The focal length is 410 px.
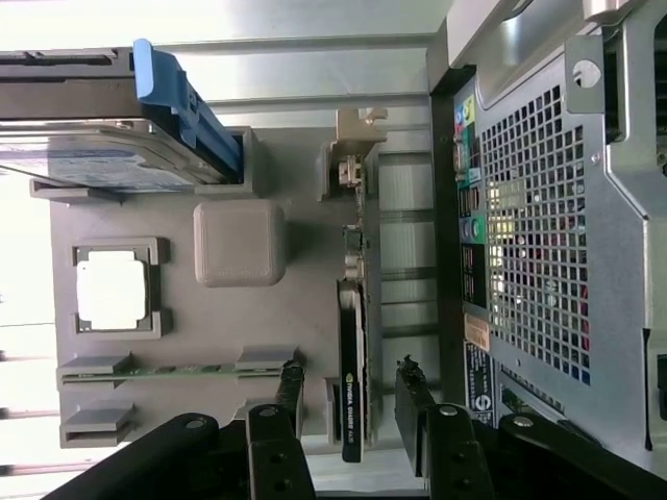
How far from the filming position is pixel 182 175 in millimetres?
210

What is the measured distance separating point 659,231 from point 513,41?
0.148 m

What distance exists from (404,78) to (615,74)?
0.541 ft

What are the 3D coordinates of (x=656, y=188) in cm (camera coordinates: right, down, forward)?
(9.8, -2.0, 12.3)

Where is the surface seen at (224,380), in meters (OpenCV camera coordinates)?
(-0.072, 0.084, 0.274)

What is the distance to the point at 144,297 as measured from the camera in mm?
257

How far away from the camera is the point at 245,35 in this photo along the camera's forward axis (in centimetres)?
27.6

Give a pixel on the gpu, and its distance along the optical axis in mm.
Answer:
[350,324], 202 mm

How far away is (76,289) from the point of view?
254 millimetres

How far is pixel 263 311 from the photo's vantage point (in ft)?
0.907

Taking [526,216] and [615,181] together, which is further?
[526,216]

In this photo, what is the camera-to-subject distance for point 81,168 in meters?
0.183

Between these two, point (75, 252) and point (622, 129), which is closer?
point (622, 129)

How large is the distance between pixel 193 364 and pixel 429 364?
0.162 meters

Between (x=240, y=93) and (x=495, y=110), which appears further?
(x=240, y=93)

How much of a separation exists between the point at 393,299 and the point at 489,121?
0.424 ft

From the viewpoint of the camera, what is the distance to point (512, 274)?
201 mm

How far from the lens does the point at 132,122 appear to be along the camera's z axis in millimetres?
126
